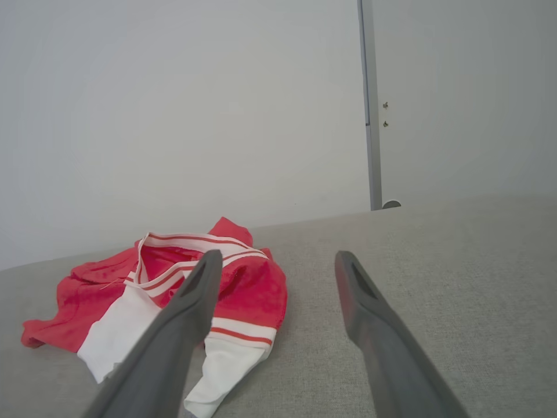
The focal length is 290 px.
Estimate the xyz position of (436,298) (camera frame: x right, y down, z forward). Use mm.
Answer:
(141, 80, 258)

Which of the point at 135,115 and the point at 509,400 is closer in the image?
the point at 509,400

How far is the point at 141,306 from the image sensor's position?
28.7cm

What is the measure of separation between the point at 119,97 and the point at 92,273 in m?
0.371

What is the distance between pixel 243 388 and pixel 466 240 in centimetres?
28.2

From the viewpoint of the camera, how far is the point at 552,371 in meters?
0.187

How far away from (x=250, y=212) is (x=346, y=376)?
469 mm

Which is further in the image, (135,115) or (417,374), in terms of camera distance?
(135,115)

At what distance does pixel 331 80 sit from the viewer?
52.7cm

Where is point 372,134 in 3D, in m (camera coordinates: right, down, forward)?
(0.190, -0.150, 0.587)

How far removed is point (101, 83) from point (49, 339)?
1.552 ft

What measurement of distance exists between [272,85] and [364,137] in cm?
20.4

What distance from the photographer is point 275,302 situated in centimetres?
23.7

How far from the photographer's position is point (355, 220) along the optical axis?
1.360 feet

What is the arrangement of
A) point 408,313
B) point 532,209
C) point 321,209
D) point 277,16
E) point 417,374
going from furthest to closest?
point 321,209 → point 277,16 → point 532,209 → point 408,313 → point 417,374

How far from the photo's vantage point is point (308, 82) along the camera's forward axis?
0.531 metres

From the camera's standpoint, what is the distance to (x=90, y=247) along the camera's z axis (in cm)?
71.5

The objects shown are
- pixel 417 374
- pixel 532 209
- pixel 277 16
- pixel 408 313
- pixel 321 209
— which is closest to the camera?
pixel 417 374

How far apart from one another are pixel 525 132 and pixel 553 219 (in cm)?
34.4

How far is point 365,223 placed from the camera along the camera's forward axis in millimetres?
399

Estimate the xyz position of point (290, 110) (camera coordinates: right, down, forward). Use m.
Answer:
(0.023, -0.190, 0.554)

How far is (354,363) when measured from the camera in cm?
21.7
